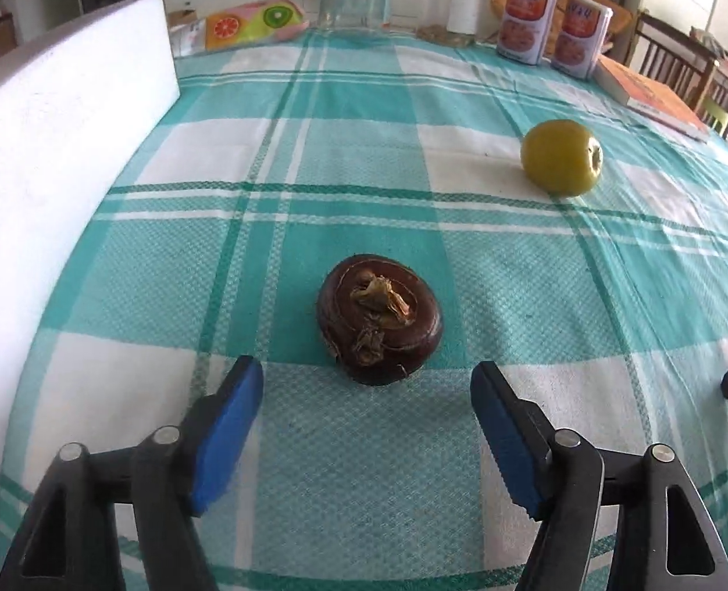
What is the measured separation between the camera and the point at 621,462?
0.064m

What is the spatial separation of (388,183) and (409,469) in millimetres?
140

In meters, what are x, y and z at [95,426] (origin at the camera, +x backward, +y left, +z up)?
(-0.101, 0.101, -0.052)

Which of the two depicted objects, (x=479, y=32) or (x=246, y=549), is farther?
(x=479, y=32)

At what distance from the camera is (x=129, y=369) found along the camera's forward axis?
116 mm

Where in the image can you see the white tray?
(21, 212)

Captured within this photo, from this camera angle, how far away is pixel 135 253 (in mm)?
149

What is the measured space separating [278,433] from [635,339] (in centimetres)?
16.2

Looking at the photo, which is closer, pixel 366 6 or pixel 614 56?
pixel 366 6

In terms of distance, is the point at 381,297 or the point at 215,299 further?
the point at 215,299

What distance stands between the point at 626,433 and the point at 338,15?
467mm

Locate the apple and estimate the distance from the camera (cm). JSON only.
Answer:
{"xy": [561, 164], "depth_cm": 17.0}

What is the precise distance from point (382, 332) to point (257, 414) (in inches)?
2.01

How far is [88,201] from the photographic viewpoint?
0.155 meters

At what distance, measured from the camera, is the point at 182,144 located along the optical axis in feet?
0.661

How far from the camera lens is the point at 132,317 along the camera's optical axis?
129 mm

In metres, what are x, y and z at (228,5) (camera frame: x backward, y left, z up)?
(-1.817, 0.987, 2.063)

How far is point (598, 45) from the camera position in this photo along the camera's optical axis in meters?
0.308

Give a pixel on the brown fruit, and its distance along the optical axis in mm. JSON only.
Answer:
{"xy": [378, 326], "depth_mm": 112}

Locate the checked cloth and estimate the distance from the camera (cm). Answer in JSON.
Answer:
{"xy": [486, 259], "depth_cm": 15.8}

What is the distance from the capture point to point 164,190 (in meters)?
0.174
